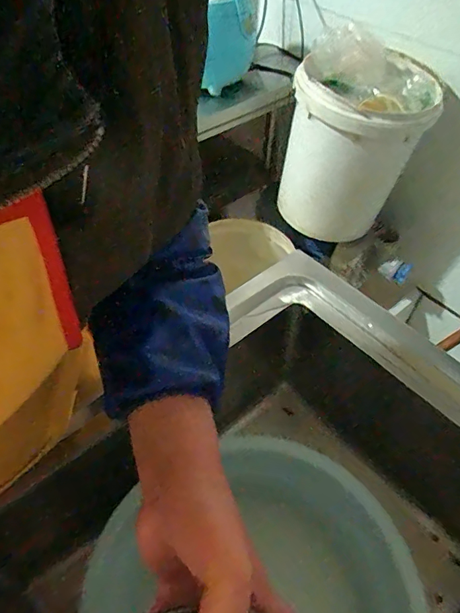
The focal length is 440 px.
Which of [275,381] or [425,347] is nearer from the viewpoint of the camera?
[425,347]

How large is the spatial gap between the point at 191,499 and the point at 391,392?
37.8 cm

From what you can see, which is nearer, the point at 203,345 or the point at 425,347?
the point at 203,345

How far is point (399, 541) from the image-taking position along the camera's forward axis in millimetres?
503

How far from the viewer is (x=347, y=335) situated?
595mm

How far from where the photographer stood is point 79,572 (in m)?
0.50

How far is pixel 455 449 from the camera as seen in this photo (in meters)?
0.52

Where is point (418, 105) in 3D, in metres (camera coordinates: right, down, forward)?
(0.376, -0.403, 0.870)

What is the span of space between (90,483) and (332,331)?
0.37 meters

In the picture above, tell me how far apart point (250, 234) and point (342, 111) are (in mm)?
426

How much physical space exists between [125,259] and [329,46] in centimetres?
85.2

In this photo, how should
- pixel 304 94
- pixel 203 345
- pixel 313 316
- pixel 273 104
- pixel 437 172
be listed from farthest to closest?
pixel 273 104, pixel 437 172, pixel 304 94, pixel 313 316, pixel 203 345

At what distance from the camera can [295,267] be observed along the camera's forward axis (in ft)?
3.62

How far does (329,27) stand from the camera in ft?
3.39

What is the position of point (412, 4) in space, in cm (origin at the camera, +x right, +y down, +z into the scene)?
(44.1, -73.1, 105.4)

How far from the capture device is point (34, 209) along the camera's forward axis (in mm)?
188

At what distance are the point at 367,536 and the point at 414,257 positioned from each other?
0.99m

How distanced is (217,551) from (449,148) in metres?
1.09

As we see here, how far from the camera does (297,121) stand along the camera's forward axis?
0.93m

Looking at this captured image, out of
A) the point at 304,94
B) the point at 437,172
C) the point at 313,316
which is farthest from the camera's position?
the point at 437,172

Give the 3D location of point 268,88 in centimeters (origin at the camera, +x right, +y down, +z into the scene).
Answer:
(11.0, -62.1, 123.8)

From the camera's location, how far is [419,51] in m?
1.07

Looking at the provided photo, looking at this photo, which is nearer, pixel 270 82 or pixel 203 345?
pixel 203 345
